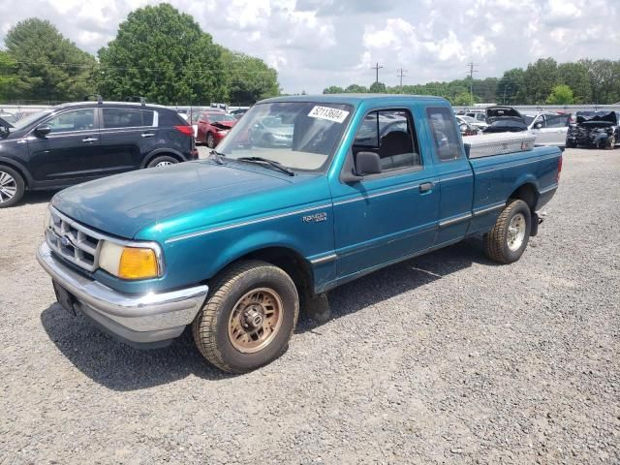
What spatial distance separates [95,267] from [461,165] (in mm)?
3425

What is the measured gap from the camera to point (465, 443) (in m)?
2.73

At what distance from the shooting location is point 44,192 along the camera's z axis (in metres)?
9.72

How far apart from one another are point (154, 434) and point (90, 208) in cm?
151

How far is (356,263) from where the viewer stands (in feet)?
12.9

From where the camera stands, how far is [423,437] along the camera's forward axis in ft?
9.09

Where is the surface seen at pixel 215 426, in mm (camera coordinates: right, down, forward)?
(-560, 1151, 2840)

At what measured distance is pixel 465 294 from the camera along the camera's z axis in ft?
15.7

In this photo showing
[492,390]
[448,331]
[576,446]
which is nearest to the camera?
[576,446]

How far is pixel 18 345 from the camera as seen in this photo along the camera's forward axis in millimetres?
3699

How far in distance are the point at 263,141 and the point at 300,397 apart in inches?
86.2

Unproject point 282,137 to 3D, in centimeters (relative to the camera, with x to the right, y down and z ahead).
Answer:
(-24, -82, 412)

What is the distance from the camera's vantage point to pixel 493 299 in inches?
185

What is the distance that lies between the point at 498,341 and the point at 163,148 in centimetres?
741

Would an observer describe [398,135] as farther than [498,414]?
Yes

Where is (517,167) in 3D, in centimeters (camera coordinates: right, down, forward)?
(233, -73, 538)

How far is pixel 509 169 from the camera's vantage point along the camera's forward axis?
5258mm

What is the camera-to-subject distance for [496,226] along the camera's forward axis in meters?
5.42

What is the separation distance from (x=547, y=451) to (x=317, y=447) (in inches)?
50.5

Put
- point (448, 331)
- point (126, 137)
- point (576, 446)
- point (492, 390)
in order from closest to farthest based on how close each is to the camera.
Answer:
point (576, 446) → point (492, 390) → point (448, 331) → point (126, 137)

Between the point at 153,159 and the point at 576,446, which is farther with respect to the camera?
the point at 153,159

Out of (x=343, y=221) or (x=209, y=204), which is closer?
(x=209, y=204)

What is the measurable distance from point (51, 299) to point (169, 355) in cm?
166
